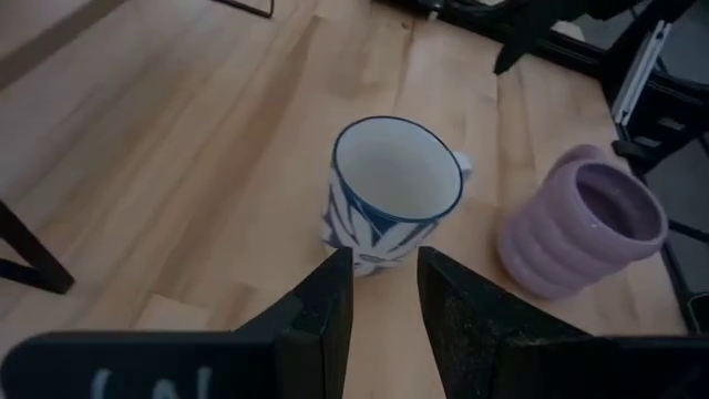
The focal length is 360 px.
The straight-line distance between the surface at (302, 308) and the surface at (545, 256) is 272 millimeters.
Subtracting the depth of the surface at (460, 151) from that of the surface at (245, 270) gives -141 millimeters.
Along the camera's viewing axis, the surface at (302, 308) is 67 millimeters out.
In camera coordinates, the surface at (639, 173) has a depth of 483 millimeters.
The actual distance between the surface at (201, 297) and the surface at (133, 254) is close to 59 millimeters.
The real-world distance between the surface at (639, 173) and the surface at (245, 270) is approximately 523 millimeters.
